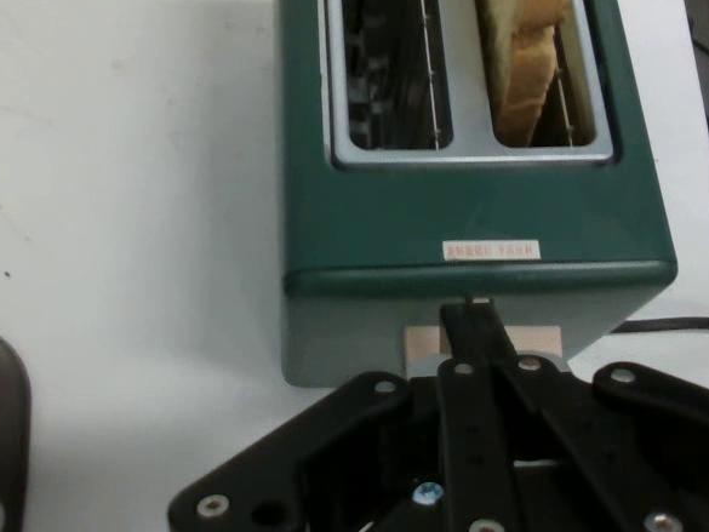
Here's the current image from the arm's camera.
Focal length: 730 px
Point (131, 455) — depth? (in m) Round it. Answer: 0.35 meters
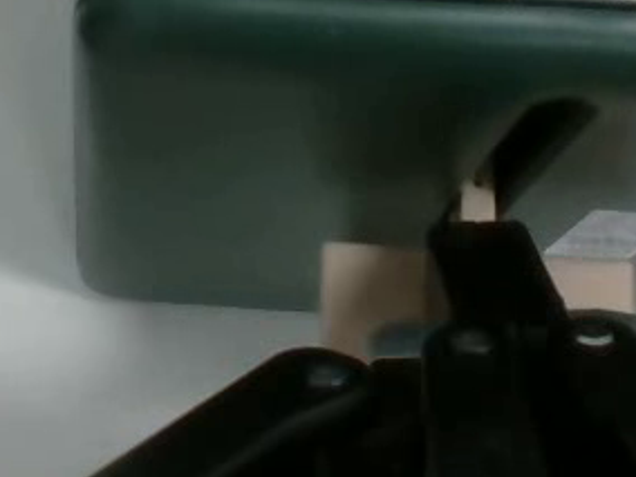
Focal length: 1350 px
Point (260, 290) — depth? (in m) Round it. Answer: 0.28 meters
